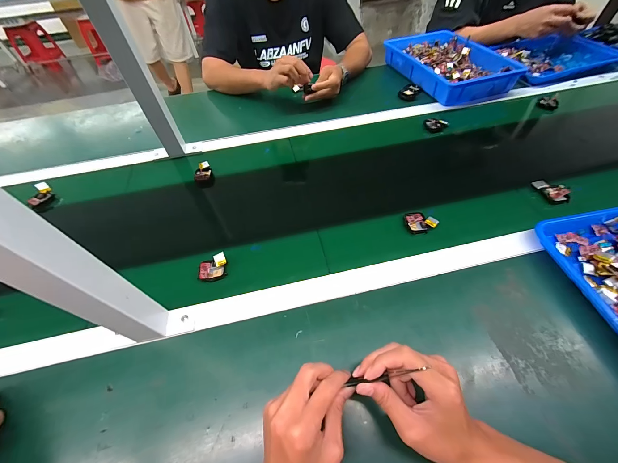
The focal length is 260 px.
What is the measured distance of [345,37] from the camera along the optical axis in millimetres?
905

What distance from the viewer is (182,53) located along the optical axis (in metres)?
1.72

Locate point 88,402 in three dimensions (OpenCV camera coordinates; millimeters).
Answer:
(-281, 219, 331)

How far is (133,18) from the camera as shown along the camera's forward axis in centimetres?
154.5

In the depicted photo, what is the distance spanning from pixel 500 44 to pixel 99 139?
4.189ft

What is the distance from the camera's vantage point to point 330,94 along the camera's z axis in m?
0.71

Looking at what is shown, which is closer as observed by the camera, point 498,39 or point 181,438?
point 181,438

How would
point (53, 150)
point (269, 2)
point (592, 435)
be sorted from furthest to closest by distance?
1. point (269, 2)
2. point (53, 150)
3. point (592, 435)

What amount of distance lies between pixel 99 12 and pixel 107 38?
35 mm

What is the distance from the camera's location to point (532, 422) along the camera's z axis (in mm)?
301

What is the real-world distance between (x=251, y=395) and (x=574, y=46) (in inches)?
53.92

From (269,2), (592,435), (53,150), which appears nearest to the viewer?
(592,435)

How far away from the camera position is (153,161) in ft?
2.07

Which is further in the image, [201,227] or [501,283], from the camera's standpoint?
[201,227]

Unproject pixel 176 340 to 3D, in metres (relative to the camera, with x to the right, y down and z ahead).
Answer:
(-0.189, 0.156, 0.371)

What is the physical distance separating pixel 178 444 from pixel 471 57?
1176 mm

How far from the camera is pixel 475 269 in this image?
1.353 feet

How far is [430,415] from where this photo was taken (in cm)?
24.2

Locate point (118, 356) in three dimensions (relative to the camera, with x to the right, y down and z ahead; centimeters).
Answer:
(-26.5, 17.5, 36.2)

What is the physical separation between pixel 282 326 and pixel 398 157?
0.42m

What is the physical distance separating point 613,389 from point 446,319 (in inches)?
7.71

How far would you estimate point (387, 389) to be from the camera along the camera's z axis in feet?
0.89

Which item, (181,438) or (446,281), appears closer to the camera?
(181,438)
